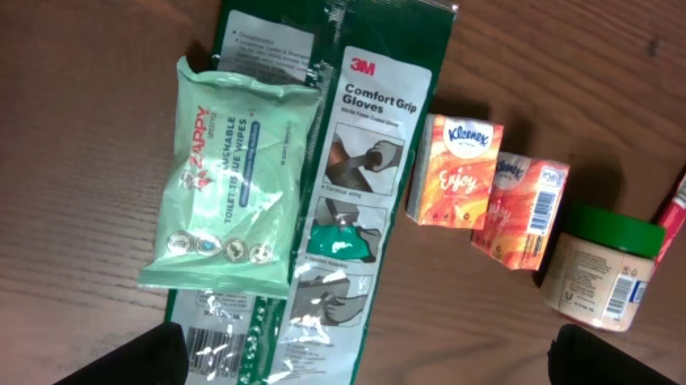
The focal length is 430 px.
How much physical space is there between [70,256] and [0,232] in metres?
0.037

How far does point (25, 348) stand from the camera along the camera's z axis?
0.265 m

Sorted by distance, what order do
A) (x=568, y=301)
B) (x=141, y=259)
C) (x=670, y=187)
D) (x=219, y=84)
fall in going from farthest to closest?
(x=670, y=187), (x=568, y=301), (x=141, y=259), (x=219, y=84)

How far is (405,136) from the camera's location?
0.279 meters

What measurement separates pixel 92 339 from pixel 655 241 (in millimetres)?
381

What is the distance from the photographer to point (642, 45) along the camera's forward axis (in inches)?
12.84

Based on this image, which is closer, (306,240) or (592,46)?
(306,240)

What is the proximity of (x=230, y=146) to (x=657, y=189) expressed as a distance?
1.189ft

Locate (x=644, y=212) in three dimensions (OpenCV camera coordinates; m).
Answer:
(0.268, 0.018, 0.361)

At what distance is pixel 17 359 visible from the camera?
26.6 cm

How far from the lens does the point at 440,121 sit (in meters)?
0.266

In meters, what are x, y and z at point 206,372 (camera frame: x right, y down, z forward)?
(-0.089, 0.118, 0.280)

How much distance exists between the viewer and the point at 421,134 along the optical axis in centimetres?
28.2

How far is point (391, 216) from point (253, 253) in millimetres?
93

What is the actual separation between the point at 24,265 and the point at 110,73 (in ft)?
0.403

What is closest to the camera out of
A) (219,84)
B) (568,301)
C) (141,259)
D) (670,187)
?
(219,84)

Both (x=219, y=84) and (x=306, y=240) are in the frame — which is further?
(x=306, y=240)

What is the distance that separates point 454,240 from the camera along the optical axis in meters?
0.320

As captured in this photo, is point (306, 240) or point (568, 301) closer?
point (306, 240)

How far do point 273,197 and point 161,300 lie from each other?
10.6cm

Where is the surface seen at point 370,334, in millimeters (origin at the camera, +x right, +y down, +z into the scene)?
(21, 108, 320)

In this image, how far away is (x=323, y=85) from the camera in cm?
25.9

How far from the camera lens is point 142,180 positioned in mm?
261
